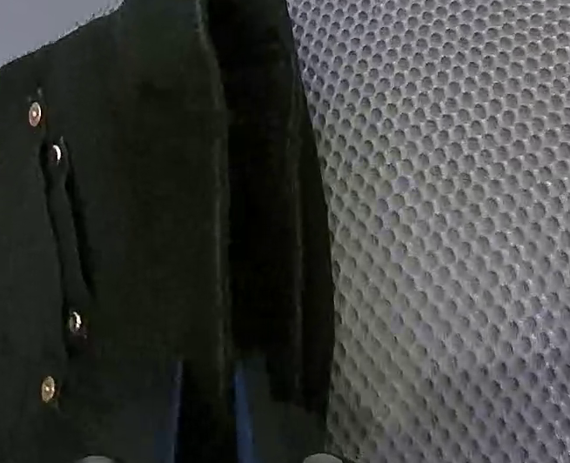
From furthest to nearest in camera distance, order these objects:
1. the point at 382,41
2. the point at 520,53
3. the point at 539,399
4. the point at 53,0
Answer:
1. the point at 53,0
2. the point at 382,41
3. the point at 520,53
4. the point at 539,399

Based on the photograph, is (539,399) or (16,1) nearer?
(539,399)

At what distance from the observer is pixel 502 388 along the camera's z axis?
142 mm

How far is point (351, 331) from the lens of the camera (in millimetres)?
167

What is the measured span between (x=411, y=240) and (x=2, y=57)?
28.9 cm

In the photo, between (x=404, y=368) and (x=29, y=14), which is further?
(x=29, y=14)

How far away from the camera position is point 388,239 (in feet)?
0.555

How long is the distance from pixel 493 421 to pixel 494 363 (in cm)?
1.7

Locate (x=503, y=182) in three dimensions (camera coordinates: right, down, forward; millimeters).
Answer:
(68, -15, 156)

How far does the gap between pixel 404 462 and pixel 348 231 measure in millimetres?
76

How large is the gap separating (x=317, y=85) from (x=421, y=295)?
8.6 cm

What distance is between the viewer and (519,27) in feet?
0.540

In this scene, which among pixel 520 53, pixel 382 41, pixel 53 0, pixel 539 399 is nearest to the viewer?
pixel 539 399

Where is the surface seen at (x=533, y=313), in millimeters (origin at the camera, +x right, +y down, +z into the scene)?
(73, 24, 143)

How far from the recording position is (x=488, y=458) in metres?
0.137

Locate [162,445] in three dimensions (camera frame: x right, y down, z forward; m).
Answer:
(-0.020, 0.037, 0.086)

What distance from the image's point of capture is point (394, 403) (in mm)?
154

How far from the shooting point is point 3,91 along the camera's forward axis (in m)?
0.201

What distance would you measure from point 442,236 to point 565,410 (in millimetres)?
65

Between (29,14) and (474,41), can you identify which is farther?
(29,14)

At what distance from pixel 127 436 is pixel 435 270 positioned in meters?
0.106

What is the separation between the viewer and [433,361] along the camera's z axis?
0.153 m

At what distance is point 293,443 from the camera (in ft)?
0.291
